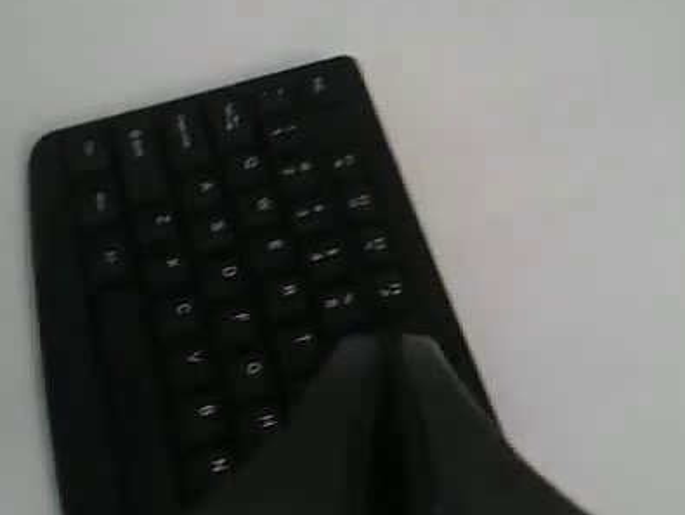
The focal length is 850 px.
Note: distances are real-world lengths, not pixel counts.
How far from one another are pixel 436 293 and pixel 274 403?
6.7 centimetres

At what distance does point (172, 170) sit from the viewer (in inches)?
12.90

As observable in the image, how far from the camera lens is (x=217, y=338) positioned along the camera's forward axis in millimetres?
298

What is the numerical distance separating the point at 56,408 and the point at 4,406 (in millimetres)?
25

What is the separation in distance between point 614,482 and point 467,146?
0.14 metres

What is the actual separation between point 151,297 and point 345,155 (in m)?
0.09

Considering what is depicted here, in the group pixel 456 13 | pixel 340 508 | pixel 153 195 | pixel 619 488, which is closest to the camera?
pixel 340 508

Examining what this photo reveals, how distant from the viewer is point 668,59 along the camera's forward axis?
35.9 centimetres

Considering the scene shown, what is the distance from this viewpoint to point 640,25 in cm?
36.8

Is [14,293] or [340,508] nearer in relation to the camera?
[340,508]

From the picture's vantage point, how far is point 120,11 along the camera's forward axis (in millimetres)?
384

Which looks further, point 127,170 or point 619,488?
point 127,170

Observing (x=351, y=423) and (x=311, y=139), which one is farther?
(x=311, y=139)

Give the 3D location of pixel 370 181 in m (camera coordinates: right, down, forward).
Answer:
(0.010, -0.029, 0.321)

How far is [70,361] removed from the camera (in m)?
0.30

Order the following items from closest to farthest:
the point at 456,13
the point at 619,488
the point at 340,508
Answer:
the point at 340,508, the point at 619,488, the point at 456,13

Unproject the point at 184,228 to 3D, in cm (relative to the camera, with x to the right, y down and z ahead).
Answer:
(-5.8, -1.1, 31.8)

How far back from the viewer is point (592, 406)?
303 mm

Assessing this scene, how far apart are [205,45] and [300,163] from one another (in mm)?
88

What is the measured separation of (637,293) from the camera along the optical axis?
0.32m

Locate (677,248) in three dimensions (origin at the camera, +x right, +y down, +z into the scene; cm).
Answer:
(12.8, -0.3, 32.3)

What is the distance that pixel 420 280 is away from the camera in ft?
1.00
